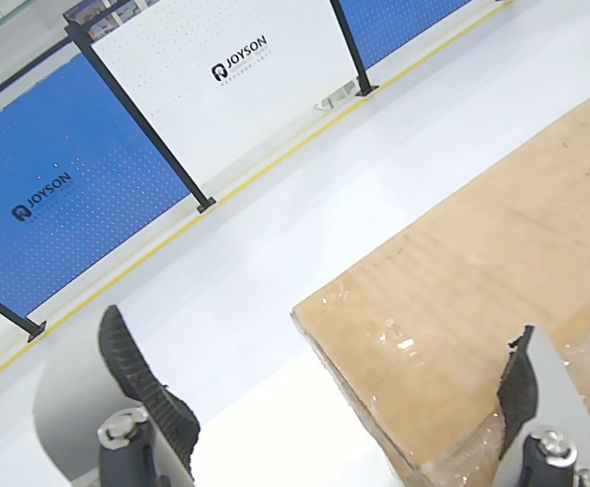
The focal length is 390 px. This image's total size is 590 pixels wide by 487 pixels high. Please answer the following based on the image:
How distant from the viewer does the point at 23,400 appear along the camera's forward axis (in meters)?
2.084

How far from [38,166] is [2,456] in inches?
63.57

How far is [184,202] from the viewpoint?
2.886m

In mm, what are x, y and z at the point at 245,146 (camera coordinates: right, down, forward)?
(-332, -655, 2903)

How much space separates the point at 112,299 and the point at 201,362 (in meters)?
1.171

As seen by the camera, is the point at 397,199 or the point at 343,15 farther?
the point at 343,15

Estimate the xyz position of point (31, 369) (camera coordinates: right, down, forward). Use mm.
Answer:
(-1569, 740, 2326)

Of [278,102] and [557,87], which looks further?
[278,102]

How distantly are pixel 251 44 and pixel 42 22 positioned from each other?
236.36 inches

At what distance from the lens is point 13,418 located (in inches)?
78.64

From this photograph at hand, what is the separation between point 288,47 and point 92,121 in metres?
1.302

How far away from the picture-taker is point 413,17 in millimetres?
3088

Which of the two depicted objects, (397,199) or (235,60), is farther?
(235,60)

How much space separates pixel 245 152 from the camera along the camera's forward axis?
291.7 centimetres

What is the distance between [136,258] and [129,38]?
1.287 metres

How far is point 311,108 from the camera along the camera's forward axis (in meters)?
3.016

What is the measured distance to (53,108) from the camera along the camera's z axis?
8.035ft

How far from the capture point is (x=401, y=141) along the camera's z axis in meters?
2.203

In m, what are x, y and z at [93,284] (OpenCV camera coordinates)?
(-1.395, 0.283, 2.819)

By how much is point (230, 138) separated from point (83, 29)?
952mm

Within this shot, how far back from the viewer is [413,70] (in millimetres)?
3003
